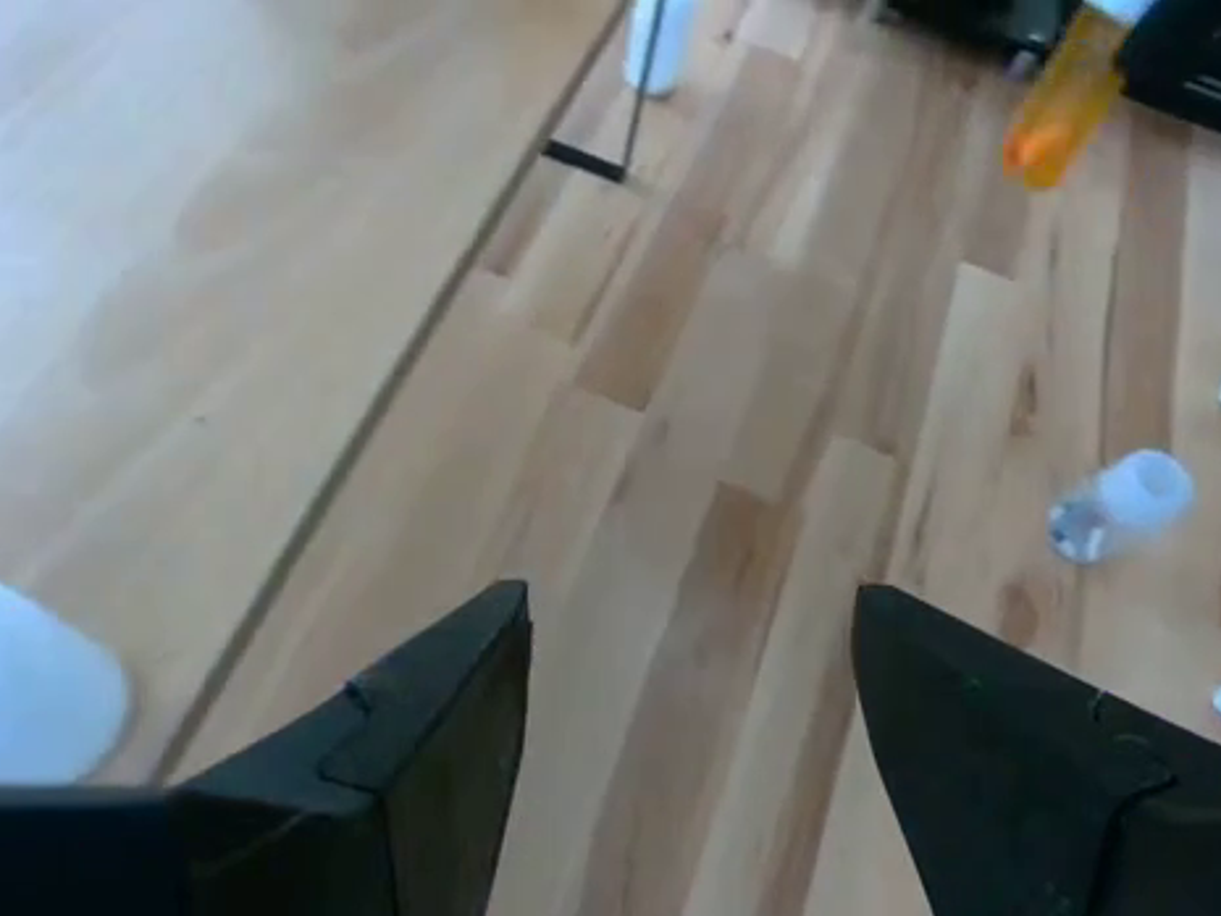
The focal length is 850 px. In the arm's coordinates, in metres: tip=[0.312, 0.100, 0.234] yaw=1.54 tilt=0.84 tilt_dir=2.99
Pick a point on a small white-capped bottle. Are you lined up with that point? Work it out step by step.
Small white-capped bottle: pixel (1117, 510)
Where the gripper would land, going straight down: (574, 824)
Gap right in the image ~ 0.233 m
Gap up in the image ~ 0.128 m
Image right, in the arm's axes = (cos(yaw), sin(yaw)) = (cos(1.54), sin(1.54)) = (0.031, 1.000)
Image up, in the arm's axes = (-sin(yaw), cos(yaw)) = (-1.000, 0.031)
Move = gap right * image right + gap up * image up = 0.233 * (0.031, 1.000) + 0.128 * (-1.000, 0.031) = (-0.121, 0.237) m
New position = tip + move = (0.312, 0.100) + (-0.121, 0.237) = (0.191, 0.337) m
Distance to move = sqrt((-0.121)**2 + 0.237**2) = 0.266 m
Lined up (within 0.02 m)? 0.266 >= 0.02, so no
